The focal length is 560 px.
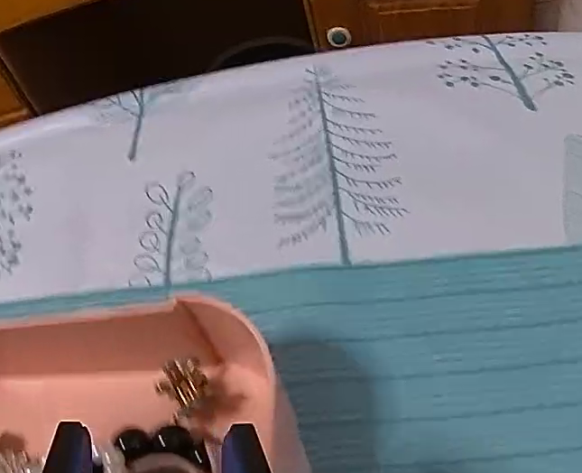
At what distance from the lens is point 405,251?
234 millimetres

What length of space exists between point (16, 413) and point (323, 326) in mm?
138

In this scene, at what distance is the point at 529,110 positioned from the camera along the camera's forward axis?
10.92 inches

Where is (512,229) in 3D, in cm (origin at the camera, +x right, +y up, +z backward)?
(9.9, 0.5, -23.2)

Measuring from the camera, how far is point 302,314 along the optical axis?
0.223 m

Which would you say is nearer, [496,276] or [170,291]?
[496,276]

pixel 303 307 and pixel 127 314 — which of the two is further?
pixel 303 307

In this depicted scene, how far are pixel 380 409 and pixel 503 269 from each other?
80mm

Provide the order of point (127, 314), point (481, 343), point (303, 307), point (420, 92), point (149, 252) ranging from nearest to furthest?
point (127, 314), point (481, 343), point (303, 307), point (149, 252), point (420, 92)

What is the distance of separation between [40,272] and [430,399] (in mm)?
199

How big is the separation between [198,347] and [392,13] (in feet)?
2.262

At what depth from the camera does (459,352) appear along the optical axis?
0.663 ft

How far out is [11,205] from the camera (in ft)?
1.000

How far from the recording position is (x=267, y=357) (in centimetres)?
15.8

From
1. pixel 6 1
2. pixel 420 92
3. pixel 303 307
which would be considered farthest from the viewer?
pixel 6 1

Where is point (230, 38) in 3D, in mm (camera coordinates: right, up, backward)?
(-79, 300, -799)

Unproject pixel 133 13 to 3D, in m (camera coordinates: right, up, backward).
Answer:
(-0.217, 0.340, -0.761)

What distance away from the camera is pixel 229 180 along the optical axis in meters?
0.279

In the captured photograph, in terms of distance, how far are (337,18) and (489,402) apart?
686 mm

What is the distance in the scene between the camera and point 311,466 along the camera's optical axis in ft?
0.600

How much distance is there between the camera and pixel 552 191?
24.2cm

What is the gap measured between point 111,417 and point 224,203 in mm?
116
